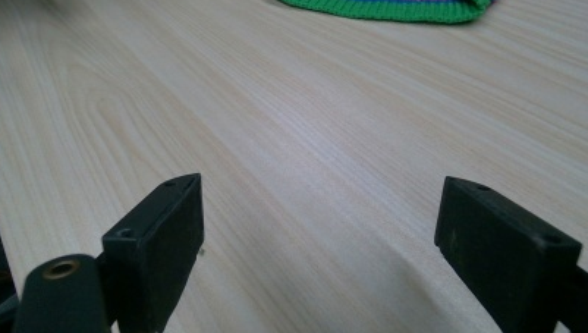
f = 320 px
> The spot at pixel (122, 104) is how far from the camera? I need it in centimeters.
18.7 cm
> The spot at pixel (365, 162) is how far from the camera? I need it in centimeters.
14.6 cm
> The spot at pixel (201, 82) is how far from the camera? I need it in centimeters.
18.9 cm
